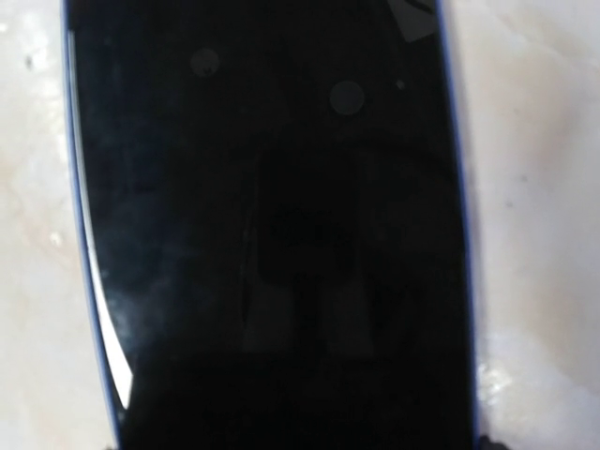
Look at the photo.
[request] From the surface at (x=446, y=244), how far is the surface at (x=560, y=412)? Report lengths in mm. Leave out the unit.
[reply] 47
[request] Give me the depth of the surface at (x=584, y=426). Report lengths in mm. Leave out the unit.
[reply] 92
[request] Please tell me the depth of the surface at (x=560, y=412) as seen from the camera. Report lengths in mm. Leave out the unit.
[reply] 92
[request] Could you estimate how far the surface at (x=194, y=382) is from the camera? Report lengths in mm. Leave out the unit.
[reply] 94
